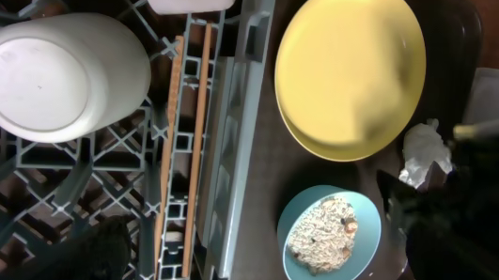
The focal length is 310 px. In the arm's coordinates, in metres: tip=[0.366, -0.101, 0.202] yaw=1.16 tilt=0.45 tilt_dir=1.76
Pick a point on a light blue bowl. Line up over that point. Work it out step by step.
Light blue bowl: at (316, 192)
Where the gripper would land: (183, 122)
Error right in the image ≈ 0.134 m
Error up in the image ≈ -0.082 m
Image right, in the arm's axes = (cos(yaw), sin(yaw)) = (cos(1.16), sin(1.16)) = (0.399, 0.917)
Image up, in the arm's axes = (-sin(yaw), cos(yaw)) = (-0.917, 0.399)
Move = error right * image right + error up * image up = 0.134 * (0.399, 0.917) + (-0.082) * (-0.917, 0.399) = (0.129, 0.090) m
New position = tip + move = (0.366, -0.101) + (0.129, 0.090) = (0.495, -0.011) m
Length of the move = sqrt(0.129^2 + 0.090^2) = 0.157 m
Already lined up (within 0.02 m)? 0.157 >= 0.02, so no
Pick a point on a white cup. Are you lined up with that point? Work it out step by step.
White cup: at (61, 67)
Where the gripper would land: (183, 122)
Error right in the image ≈ -0.066 m
Error up in the image ≈ 0.051 m
Image right, in the arm's axes = (cos(yaw), sin(yaw)) = (cos(1.16), sin(1.16)) = (0.399, 0.917)
Image up, in the arm's axes = (-sin(yaw), cos(yaw)) = (-0.917, 0.399)
Move = error right * image right + error up * image up = -0.066 * (0.399, 0.917) + 0.051 * (-0.917, 0.399) = (-0.073, -0.040) m
New position = tip + move = (0.366, -0.101) + (-0.073, -0.040) = (0.293, -0.141) m
Length of the move = sqrt((-0.073)^2 + (-0.040)^2) = 0.083 m
Lined up (within 0.02 m)? 0.083 >= 0.02, so no
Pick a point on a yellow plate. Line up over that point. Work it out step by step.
Yellow plate: at (351, 60)
Where the gripper would land: (183, 122)
Error right in the image ≈ 0.179 m
Error up in the image ≈ 0.057 m
Image right, in the arm's axes = (cos(yaw), sin(yaw)) = (cos(1.16), sin(1.16)) = (0.399, 0.917)
Image up, in the arm's axes = (-sin(yaw), cos(yaw)) = (-0.917, 0.399)
Move = error right * image right + error up * image up = 0.179 * (0.399, 0.917) + 0.057 * (-0.917, 0.399) = (0.019, 0.187) m
New position = tip + move = (0.366, -0.101) + (0.019, 0.187) = (0.385, 0.086) m
Length of the move = sqrt(0.019^2 + 0.187^2) = 0.188 m
Already lined up (within 0.02 m)? 0.188 >= 0.02, so no
